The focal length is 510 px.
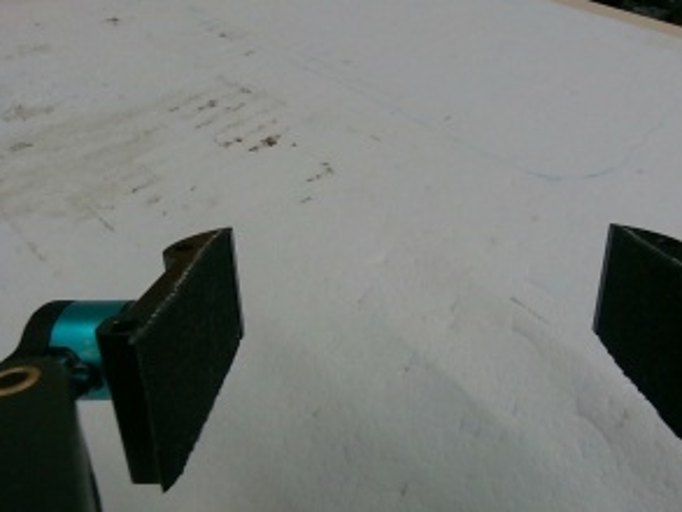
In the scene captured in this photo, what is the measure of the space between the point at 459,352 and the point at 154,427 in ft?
0.314

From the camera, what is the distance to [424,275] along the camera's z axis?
0.164 meters

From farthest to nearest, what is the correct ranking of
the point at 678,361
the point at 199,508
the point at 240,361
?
the point at 240,361
the point at 199,508
the point at 678,361

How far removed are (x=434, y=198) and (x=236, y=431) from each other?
0.366 ft

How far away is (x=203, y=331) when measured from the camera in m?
0.083

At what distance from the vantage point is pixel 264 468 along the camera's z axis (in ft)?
0.394

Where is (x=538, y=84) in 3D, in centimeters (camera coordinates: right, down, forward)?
(10.5, -9.0, 26.1)

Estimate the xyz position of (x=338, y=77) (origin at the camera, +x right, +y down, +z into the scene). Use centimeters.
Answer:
(-0.1, -9.3, 26.6)

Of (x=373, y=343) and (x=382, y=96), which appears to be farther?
(x=382, y=96)

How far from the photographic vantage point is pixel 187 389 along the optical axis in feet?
0.249

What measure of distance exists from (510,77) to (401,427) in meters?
0.212

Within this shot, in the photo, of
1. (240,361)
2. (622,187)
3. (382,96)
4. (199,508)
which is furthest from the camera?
(382,96)

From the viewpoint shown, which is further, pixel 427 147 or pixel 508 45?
pixel 508 45

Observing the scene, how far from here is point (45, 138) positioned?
0.226 meters

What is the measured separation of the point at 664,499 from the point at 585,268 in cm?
7.5

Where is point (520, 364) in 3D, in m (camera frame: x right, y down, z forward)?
(0.050, 0.030, 0.139)

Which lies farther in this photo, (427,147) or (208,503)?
(427,147)

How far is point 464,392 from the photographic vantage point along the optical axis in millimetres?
133

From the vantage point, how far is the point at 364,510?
0.113 metres

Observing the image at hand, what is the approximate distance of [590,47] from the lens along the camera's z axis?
0.296 metres

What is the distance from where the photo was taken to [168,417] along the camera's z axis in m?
0.070

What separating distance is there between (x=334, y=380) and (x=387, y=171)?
3.92 inches

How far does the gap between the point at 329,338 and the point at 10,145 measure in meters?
0.171
